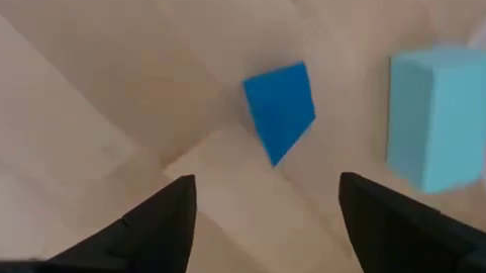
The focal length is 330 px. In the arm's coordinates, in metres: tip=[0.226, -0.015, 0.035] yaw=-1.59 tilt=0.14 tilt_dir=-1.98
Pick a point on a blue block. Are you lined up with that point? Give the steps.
Blue block: pixel (277, 89)
Going straight down, the gripper lands at: (245, 127)
Gap right in the picture ≈ 0.014 m
Gap up in the picture ≈ 0.019 m
Picture right, in the arm's axes = (cos(yaw), sin(yaw)) = (cos(-1.59), sin(-1.59)) = (-0.019, -1.000)
Picture up, in the arm's axes = (-sin(yaw), cos(yaw)) = (1.000, -0.019)
Move = gap right · picture right + gap up · picture up = 0.014 · (-0.019, -1.000) + 0.019 · (1.000, -0.019) = (0.019, -0.014) m
Target = tip + move = (0.226, -0.015) + (0.019, -0.014) = (0.245, -0.029) m
Length of the move = √(0.019² + (-0.014)²) = 0.024 m
Lined up (within 0.02 m)? 0.024 ≥ 0.02, so no
